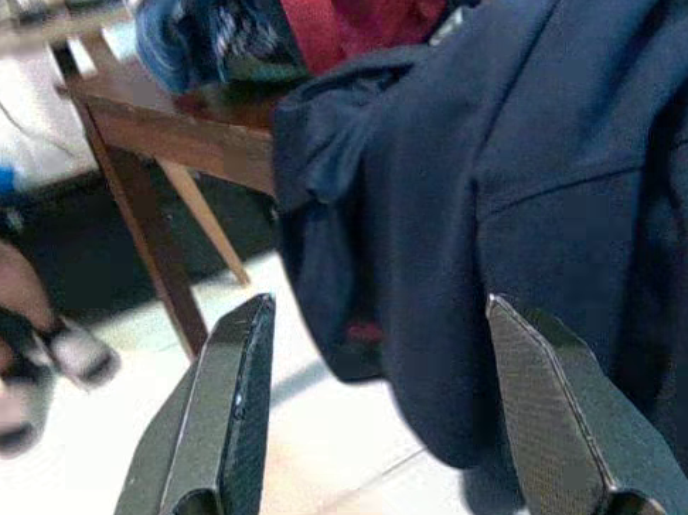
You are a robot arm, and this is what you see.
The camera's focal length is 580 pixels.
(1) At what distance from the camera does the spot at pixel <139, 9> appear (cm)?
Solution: 47.9 cm.
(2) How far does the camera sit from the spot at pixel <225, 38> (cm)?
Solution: 46.1 cm.
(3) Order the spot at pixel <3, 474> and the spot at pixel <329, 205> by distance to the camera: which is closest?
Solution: The spot at pixel <329, 205>.
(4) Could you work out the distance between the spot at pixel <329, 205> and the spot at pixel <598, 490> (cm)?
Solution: 26.4 cm.
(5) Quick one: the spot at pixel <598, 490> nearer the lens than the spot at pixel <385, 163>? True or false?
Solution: True.
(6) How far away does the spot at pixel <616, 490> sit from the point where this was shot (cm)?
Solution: 6.9 cm.
